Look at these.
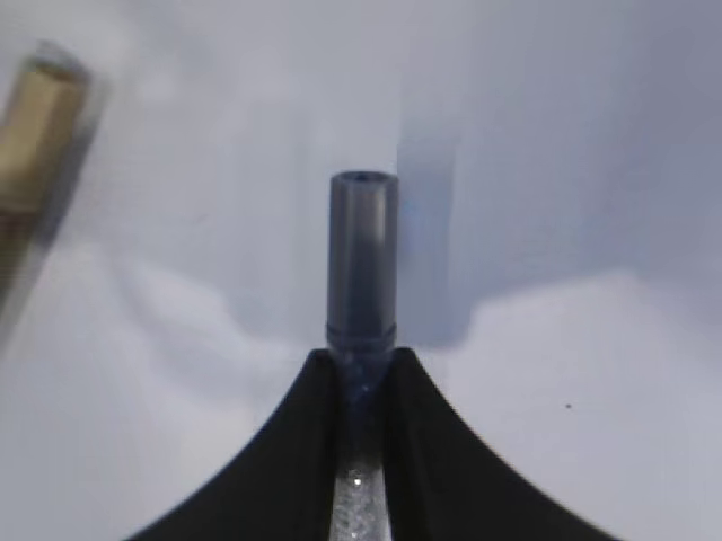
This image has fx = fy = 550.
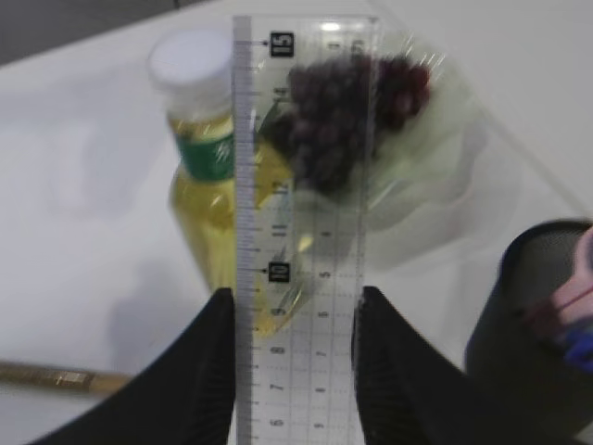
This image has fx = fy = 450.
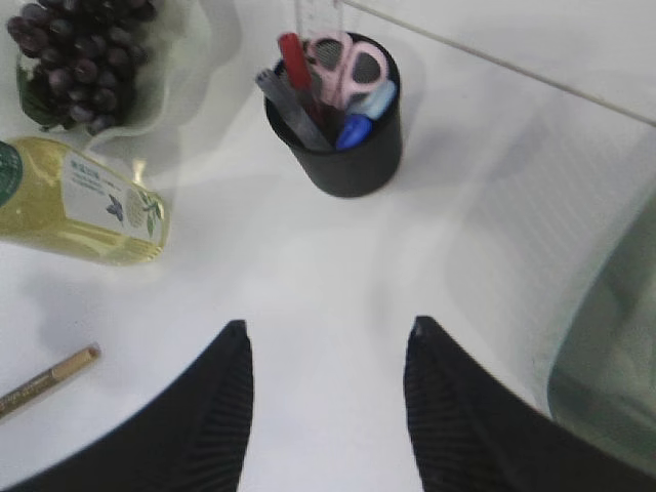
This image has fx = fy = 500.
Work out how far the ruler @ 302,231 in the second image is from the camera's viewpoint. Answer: 0.105 m
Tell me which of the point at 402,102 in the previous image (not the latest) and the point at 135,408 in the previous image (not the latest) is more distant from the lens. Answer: The point at 402,102 in the previous image (not the latest)
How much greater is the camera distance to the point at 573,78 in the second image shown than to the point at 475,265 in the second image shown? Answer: 0.119 m
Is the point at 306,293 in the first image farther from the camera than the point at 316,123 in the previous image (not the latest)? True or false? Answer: True
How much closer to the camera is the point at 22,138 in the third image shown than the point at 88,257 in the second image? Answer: 0.100 m
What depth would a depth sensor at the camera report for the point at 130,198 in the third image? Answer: 0.368 m
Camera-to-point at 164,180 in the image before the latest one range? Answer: 0.445 m
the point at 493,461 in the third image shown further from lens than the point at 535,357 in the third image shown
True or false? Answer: False
